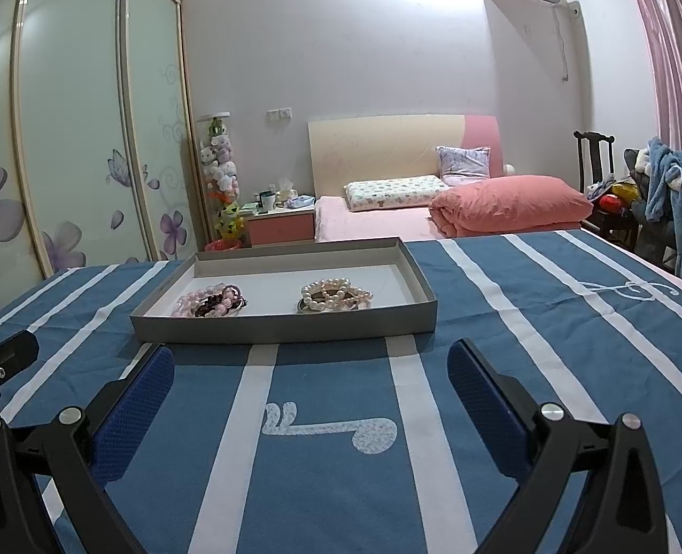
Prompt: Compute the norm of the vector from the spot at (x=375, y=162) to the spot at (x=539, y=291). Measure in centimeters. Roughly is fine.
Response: 206 cm

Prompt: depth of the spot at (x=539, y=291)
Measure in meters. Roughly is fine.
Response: 0.36 m

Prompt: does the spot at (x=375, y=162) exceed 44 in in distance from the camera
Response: yes

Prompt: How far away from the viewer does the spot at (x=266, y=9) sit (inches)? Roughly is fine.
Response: 71 in

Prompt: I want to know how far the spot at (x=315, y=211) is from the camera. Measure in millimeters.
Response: 2113 mm

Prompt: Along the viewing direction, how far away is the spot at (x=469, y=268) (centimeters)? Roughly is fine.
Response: 45 cm

